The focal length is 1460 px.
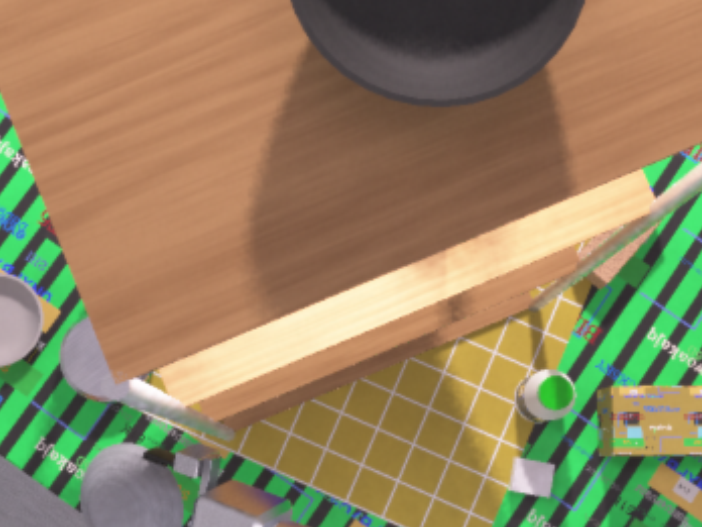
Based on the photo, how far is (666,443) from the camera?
1.30 meters

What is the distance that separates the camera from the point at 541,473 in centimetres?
134.2

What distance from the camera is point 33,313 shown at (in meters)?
1.37

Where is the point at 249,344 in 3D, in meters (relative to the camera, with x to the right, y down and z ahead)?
(-0.060, 0.047, 0.859)

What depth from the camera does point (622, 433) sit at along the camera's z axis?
130.1 centimetres

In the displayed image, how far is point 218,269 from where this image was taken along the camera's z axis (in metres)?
0.61

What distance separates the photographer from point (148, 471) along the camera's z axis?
104.7cm

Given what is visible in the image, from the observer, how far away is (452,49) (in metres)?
0.62

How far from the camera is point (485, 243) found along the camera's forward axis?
87.1cm

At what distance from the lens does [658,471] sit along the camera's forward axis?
136.7 centimetres
